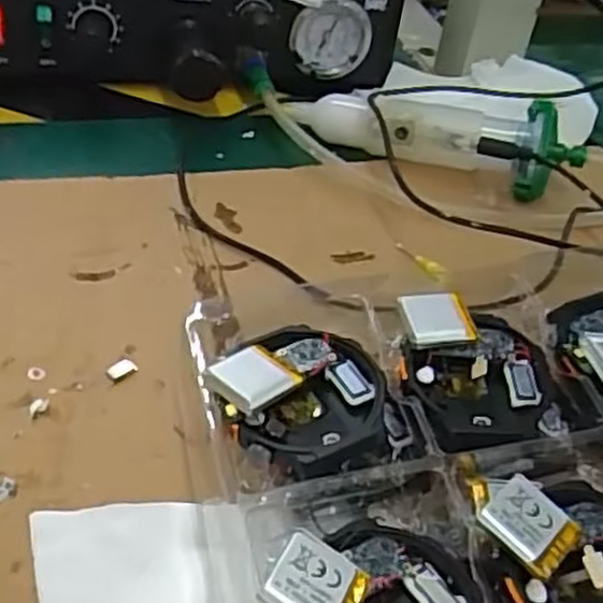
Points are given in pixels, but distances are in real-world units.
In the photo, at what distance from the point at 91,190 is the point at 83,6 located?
4.22 inches

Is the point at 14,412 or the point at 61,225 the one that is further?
the point at 61,225

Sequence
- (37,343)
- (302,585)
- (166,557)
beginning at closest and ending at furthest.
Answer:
(302,585), (166,557), (37,343)

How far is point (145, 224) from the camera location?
0.35m

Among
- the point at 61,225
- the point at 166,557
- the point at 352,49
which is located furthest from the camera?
the point at 352,49

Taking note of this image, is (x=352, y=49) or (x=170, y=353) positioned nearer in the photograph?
(x=170, y=353)

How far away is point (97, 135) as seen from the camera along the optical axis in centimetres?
41.7

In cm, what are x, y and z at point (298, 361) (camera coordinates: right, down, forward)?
(-0.1, 1.9, 25.2)

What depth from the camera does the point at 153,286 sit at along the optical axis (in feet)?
1.07

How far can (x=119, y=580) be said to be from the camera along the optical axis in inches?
9.01

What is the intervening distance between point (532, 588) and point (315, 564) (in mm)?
60

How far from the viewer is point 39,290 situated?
31.4 cm

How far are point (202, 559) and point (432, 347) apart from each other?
98 millimetres

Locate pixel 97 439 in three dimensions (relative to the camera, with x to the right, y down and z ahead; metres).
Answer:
(-0.067, 0.045, 0.268)

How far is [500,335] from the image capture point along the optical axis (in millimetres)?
273

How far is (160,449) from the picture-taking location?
266 millimetres

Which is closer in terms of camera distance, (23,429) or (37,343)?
(23,429)

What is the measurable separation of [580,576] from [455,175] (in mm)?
242

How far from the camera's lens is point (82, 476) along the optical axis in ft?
0.83

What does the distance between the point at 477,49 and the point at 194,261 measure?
22.7 cm

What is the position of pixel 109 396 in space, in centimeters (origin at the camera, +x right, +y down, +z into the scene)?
(-6.7, 3.3, 28.2)

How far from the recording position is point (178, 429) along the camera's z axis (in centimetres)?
27.4
